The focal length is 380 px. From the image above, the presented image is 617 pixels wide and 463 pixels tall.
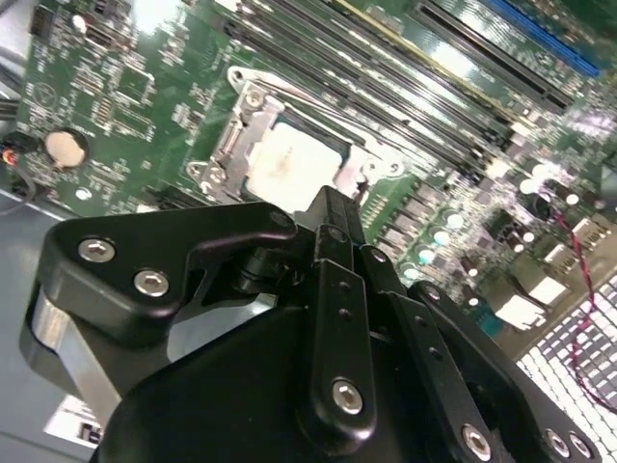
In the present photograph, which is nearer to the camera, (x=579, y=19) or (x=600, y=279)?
(x=579, y=19)

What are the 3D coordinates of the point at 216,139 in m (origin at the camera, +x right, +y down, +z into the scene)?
(-0.049, -0.048, 0.207)

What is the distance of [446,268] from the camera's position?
23.9 cm

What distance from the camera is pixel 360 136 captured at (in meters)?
0.20

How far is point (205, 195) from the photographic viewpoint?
0.22 metres

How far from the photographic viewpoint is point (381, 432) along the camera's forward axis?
0.227ft

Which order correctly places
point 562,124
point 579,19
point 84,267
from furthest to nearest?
point 562,124 → point 579,19 → point 84,267

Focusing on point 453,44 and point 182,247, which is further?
point 453,44

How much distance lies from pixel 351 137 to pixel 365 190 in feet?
0.10

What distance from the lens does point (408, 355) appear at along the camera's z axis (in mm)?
86

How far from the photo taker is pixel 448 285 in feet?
0.80

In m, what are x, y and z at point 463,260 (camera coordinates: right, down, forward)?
(0.095, 0.020, 0.233)

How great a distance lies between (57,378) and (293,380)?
0.05 m

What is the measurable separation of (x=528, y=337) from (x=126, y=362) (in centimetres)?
22.6

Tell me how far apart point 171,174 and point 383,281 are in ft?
0.49

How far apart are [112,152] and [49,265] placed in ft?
0.54

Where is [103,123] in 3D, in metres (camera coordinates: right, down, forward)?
(-0.110, -0.057, 0.205)

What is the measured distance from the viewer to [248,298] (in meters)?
0.11

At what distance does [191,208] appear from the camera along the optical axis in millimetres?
99

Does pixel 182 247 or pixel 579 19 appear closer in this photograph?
pixel 182 247

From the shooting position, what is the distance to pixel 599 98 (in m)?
0.19

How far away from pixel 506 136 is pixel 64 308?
7.93 inches

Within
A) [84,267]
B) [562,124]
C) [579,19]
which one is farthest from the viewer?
[562,124]
